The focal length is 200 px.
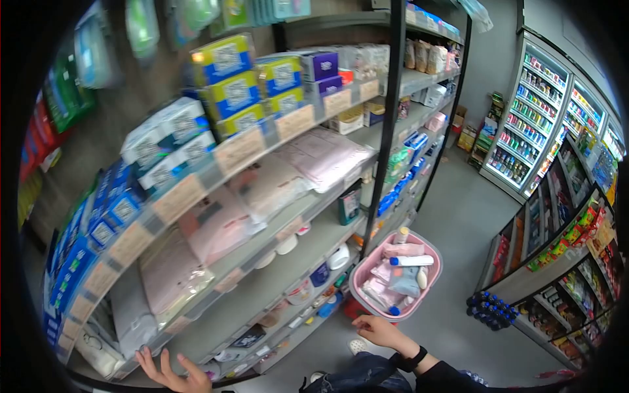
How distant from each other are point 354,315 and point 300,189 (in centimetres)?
114.3

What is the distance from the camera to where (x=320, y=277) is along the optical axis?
709 mm

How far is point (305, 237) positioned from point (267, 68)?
1.566 ft

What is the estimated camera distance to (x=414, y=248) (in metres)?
0.854

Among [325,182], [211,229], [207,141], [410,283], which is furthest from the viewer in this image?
[410,283]

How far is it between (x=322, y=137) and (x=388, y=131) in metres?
0.167

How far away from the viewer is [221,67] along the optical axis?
0.132 m

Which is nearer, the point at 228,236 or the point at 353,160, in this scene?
the point at 228,236

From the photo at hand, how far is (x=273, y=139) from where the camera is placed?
219mm

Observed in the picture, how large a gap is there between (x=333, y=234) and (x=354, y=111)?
13.84 inches

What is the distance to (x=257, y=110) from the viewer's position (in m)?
0.190

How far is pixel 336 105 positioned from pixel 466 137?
303.4 centimetres

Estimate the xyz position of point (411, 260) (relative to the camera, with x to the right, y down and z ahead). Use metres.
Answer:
(0.368, 0.237, 0.787)

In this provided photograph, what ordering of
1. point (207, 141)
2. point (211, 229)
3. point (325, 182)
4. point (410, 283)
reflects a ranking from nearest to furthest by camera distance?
point (207, 141), point (211, 229), point (325, 182), point (410, 283)

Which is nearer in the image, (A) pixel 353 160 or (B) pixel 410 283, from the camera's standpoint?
(A) pixel 353 160

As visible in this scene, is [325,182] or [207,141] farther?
[325,182]

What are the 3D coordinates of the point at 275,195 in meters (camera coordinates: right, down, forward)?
(-0.088, -0.018, 0.349)

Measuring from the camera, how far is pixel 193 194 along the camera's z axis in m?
0.170

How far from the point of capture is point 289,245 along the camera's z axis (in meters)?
0.567

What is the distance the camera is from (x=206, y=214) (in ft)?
1.019

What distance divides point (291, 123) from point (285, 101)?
2.8cm

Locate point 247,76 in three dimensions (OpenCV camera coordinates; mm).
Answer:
(-77, -128, 158)

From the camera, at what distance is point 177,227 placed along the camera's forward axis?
12.28 inches
